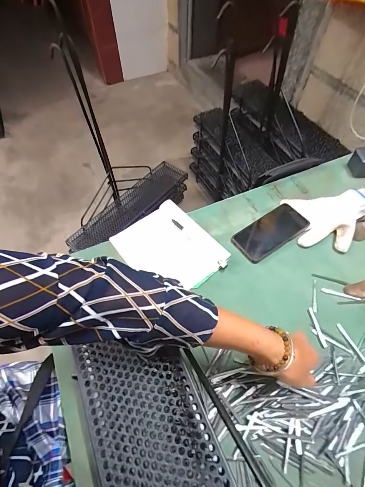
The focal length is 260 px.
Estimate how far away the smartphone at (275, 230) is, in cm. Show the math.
Edges: (240, 252), (300, 213)
Physical size across the line of sight: about 14.9 cm
Size in pixels = sqrt((300 - 240)^2 + (252 - 213)^2) = 72 px
Depth = focal length * physical size / size in pixels = 260 * 14.9 / 72 = 53.8 cm
